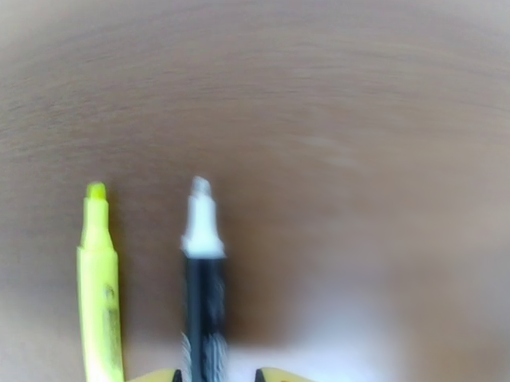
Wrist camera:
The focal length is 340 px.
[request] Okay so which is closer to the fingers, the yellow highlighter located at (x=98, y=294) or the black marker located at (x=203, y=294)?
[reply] It's the black marker that's closer.
